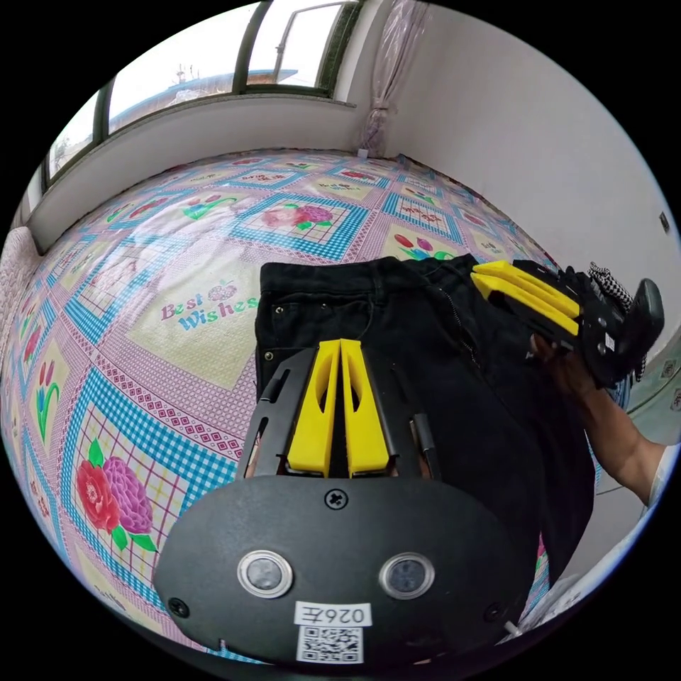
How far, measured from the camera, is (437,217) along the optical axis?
541 millimetres

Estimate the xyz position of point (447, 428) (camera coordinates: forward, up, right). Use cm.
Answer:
(17.7, -8.3, 10.4)

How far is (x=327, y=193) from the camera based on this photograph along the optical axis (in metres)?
0.47

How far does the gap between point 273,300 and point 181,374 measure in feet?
0.43

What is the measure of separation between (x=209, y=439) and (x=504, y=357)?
1.235ft

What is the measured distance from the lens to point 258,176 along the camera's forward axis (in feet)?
1.65

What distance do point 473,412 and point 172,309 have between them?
1.264 feet

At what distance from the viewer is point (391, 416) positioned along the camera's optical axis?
77mm

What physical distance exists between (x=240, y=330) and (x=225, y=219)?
0.992ft

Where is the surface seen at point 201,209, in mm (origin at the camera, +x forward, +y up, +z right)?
(344, 337, -352)

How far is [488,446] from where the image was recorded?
0.544 feet

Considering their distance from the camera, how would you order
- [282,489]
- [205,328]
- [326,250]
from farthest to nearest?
1. [326,250]
2. [205,328]
3. [282,489]

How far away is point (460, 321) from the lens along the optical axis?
0.25 m

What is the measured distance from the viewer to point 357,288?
0.24 m

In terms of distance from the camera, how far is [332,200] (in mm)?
437

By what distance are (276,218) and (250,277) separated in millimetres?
191

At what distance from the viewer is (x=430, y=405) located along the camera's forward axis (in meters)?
0.19

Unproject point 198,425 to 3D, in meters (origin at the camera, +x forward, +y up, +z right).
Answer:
(0.150, -0.074, -0.137)

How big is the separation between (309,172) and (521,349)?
855mm

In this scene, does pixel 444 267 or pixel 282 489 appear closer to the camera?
pixel 282 489

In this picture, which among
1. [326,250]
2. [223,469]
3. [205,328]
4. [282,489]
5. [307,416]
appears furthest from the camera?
[326,250]

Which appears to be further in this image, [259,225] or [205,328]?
[259,225]

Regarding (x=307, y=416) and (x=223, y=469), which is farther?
(x=223, y=469)
